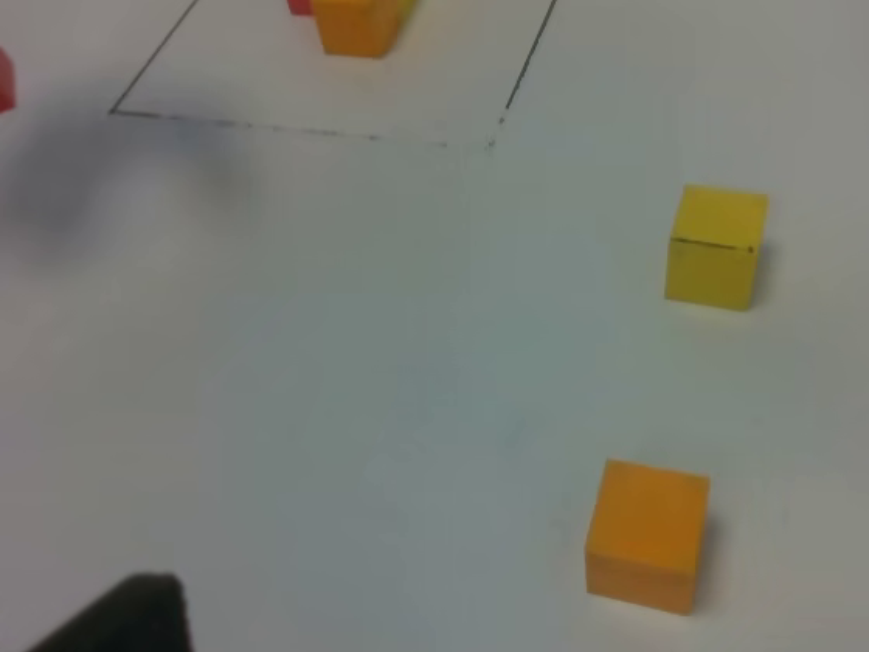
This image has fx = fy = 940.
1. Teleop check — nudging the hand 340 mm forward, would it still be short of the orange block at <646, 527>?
No.
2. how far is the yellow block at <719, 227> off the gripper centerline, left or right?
Right 109 mm.
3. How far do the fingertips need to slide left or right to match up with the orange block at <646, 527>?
Right 58 mm.
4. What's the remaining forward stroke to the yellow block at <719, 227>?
327 mm.
